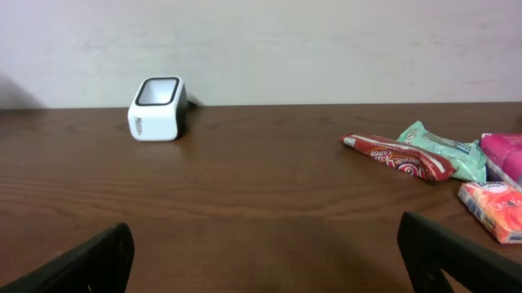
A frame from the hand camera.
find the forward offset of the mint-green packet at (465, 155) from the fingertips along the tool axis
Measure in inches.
9.7 inches
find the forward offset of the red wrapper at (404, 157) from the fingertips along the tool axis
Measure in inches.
10.3 inches
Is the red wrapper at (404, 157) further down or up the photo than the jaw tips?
Up
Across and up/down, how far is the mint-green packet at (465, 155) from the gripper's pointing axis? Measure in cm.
Right by 27.7 centimetres, down by 8.8 centimetres
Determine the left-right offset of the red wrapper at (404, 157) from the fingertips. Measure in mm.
Right by 205 millimetres
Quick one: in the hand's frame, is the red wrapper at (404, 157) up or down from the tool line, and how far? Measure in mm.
Down by 99 millimetres
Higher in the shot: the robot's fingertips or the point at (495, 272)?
The robot's fingertips
